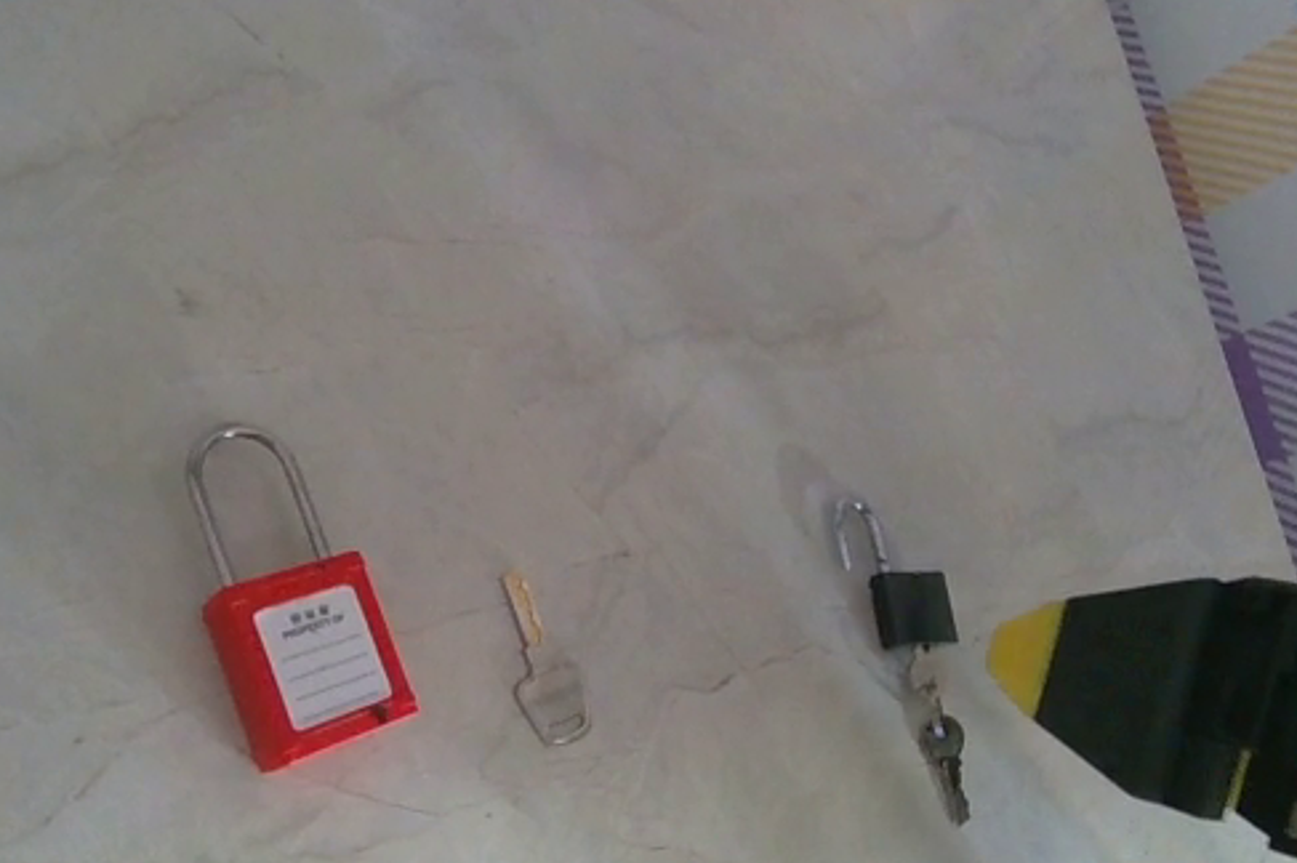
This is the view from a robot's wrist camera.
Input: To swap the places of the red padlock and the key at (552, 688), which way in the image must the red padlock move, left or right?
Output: right
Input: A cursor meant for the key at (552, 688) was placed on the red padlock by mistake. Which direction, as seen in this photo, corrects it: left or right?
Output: right
